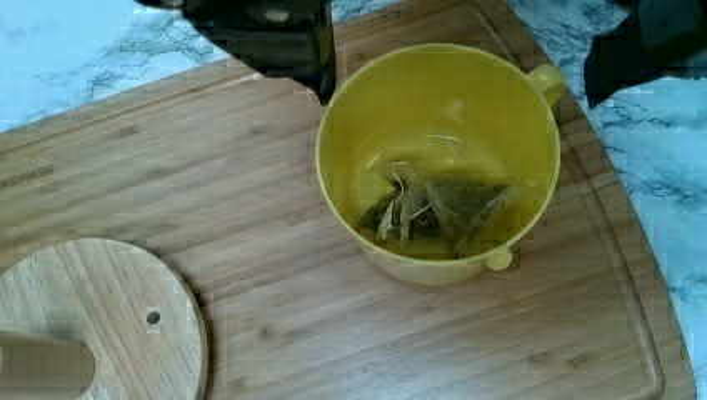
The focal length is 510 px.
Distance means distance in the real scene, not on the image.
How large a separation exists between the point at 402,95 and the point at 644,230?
0.545ft

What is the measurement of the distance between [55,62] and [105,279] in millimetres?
208

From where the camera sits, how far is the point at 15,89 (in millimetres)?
390

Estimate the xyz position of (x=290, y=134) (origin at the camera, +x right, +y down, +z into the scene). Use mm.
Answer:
(-45, -39, 332)

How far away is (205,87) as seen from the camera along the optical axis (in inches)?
13.77

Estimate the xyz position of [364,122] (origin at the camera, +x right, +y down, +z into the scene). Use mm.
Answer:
(2, -39, 275)

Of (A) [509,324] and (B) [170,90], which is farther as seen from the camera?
(B) [170,90]

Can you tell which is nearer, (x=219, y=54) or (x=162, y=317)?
(x=162, y=317)

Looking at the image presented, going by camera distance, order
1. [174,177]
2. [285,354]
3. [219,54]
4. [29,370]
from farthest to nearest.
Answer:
1. [219,54]
2. [174,177]
3. [285,354]
4. [29,370]

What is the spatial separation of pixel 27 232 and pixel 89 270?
74 millimetres

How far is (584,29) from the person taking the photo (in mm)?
355

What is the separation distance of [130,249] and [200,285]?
44 millimetres

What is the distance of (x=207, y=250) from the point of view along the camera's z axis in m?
0.309

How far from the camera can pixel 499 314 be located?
282 millimetres

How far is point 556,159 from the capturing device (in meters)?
0.219

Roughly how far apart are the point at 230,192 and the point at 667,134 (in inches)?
10.87

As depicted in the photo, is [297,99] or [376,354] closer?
[376,354]

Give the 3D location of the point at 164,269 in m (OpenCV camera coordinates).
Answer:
(-0.108, 0.041, 0.282)

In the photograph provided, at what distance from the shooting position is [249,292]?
29.8 centimetres

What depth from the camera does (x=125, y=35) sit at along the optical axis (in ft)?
1.304

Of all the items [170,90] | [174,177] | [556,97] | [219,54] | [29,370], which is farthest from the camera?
[219,54]

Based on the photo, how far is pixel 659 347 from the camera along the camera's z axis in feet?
0.879

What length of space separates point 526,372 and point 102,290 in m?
0.231
